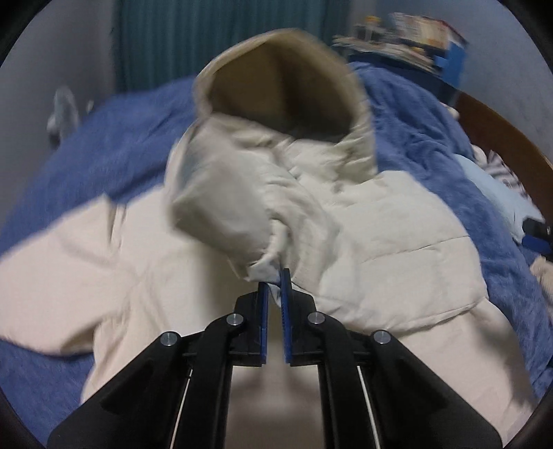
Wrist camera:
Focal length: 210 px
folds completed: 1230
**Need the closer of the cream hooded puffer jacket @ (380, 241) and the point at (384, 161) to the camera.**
the cream hooded puffer jacket @ (380, 241)

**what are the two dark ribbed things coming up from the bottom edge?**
gripper fingers

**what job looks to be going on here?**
A cream jacket is being handled, possibly to fold or straighten it.

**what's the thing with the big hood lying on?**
It's lying on a rumpled blue blanket.

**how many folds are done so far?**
1230 folds

